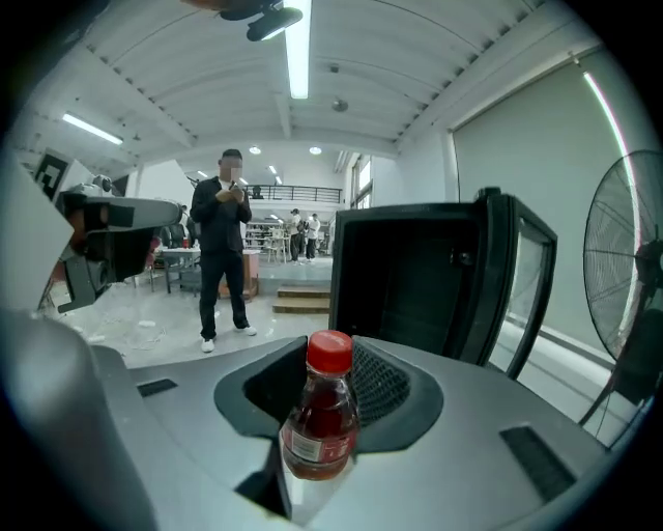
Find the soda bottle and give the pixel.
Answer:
[318,425]

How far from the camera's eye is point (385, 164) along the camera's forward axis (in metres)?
2.898

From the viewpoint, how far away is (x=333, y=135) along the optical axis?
216.3 centimetres

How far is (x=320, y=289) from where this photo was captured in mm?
2393

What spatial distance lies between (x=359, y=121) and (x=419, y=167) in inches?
44.74

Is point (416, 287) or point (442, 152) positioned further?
point (442, 152)

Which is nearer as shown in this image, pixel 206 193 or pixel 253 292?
pixel 206 193

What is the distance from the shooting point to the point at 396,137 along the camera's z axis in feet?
7.134

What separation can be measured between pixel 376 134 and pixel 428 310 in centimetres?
290.2

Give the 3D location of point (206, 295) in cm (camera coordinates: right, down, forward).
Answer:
(-102.6, 26.5, 105.4)

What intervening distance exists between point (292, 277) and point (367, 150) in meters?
2.593

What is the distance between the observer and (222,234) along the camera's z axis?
3.422 feet

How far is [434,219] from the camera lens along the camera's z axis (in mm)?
268

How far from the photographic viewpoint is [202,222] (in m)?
0.966

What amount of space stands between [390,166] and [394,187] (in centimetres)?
50.4

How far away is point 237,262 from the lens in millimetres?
1213

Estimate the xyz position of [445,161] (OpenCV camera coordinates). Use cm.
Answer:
(134.8, -120.9, 142.7)

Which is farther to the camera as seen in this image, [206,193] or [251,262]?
[251,262]
